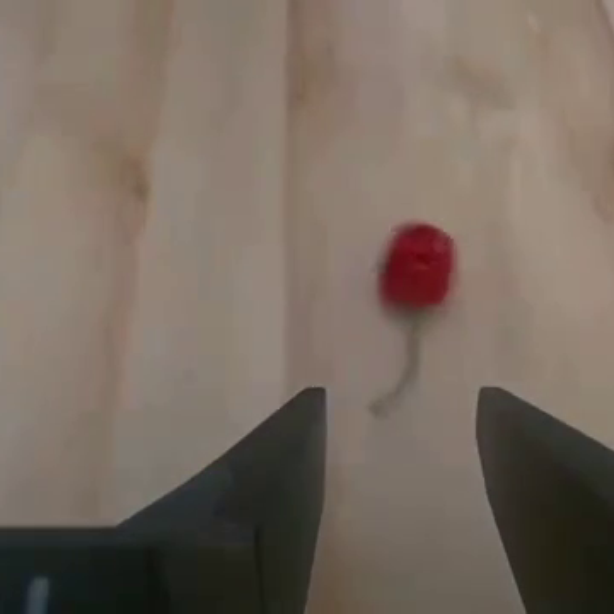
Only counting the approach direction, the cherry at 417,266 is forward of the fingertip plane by 5.4 cm.
